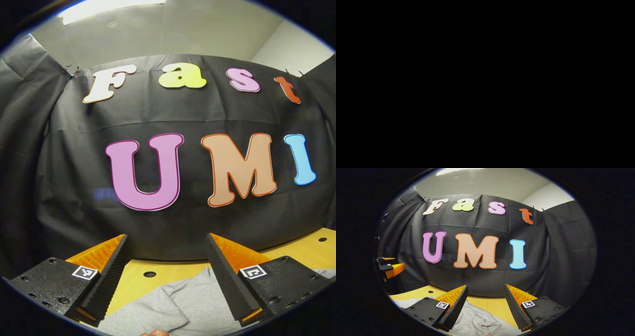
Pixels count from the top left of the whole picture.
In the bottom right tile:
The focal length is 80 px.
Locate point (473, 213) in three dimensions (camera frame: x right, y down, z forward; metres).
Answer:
(-0.122, -0.487, 0.678)

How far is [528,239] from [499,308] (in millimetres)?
813

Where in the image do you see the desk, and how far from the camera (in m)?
(495, 305), 0.467 m

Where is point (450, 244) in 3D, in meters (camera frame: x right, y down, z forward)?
(-0.308, -0.095, 0.607)

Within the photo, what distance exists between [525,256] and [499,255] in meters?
0.28

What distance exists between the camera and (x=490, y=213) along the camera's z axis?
2.334ft

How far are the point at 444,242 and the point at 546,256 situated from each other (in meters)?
1.12

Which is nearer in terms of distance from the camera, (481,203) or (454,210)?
(454,210)

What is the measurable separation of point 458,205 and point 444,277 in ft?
2.97

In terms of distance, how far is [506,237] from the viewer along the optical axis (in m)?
0.70

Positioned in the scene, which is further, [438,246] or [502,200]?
[502,200]

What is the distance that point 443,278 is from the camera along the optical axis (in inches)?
23.27

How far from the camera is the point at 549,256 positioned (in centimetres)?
67.3

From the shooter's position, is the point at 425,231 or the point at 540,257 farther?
the point at 540,257

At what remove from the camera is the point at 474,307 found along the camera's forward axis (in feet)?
1.32

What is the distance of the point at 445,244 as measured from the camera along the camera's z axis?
0.60 m

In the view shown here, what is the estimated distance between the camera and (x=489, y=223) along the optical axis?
0.69m

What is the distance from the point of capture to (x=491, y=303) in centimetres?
50.7

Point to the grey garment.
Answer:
[478,323]
